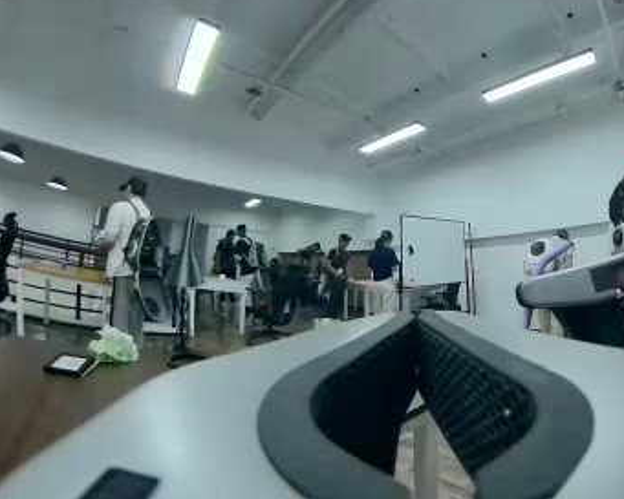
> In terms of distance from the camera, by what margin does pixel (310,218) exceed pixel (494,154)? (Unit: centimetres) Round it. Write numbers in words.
Three hundred twenty-one centimetres
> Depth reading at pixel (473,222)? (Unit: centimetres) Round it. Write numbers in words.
Three hundred seventy-six centimetres
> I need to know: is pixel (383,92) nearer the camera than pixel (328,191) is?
Yes
